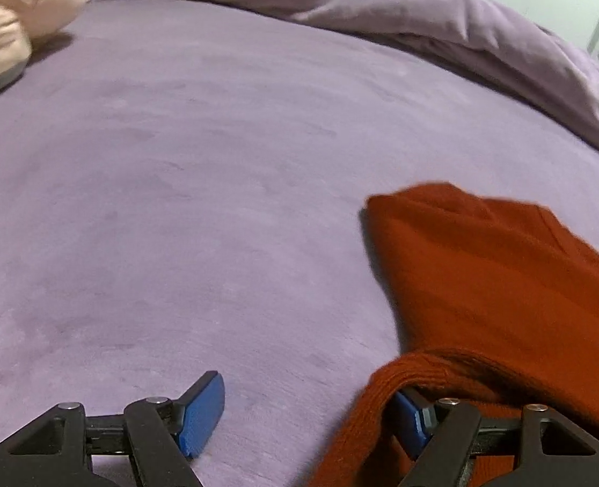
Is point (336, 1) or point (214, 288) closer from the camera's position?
point (214, 288)

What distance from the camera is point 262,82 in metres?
0.41

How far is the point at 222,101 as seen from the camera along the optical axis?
361 mm

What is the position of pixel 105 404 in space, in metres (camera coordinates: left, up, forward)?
(0.080, -0.064, 0.141)

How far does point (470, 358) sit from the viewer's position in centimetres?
14.0

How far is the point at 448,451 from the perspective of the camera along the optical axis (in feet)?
0.24

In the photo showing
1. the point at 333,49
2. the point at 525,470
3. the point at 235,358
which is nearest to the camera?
the point at 525,470

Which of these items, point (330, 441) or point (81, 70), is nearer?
point (330, 441)

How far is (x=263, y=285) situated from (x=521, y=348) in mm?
133

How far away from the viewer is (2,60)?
30.5cm

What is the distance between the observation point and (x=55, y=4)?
1.140 feet

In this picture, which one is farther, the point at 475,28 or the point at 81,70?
the point at 475,28

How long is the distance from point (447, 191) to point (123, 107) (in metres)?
0.29

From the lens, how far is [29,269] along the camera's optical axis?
182 millimetres

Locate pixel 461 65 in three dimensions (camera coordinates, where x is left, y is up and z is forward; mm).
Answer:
(-309, 351, 677)

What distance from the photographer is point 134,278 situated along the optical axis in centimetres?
19.3

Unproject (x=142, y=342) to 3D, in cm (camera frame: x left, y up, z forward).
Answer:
(7.1, -4.4, 16.7)

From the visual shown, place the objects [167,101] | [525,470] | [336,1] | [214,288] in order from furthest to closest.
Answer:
[336,1]
[167,101]
[214,288]
[525,470]

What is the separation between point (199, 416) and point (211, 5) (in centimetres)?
84.6

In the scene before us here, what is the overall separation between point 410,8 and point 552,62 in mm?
277

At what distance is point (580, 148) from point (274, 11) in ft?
2.06

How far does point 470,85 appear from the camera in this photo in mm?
611

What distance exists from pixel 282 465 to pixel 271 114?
29.9 cm
